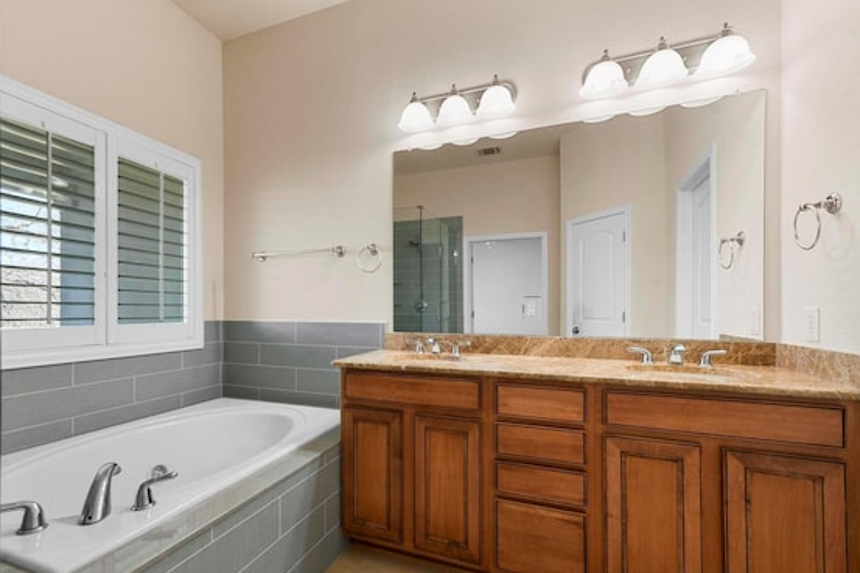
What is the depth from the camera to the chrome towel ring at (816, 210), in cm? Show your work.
Edge pixels: (836, 192), (798, 247)
Physical span across the view: about 22.9 cm
Span in pixels = sqrt((836 - 798)^2 + (247 - 192)^2) = 67 px
Focal length: about 420 px
Distance from the camera = focal length * physical span / span in pixels = 420 * 22.9 / 67 = 143.6 cm
